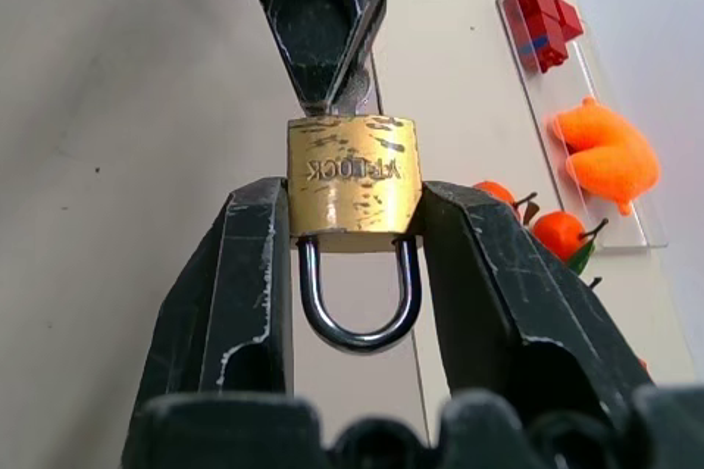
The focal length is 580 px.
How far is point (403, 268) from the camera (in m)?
0.101
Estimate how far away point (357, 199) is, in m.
0.099
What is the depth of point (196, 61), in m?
0.244
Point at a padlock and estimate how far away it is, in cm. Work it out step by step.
Location: (354, 177)
Edges: (354, 116), (354, 352)
Span in the image = 352 - 116 = 236 px
True span ~ 4.1 cm
Distance = focal length * true span / span in the image = 580 * 4.1 / 236 = 10.1 cm
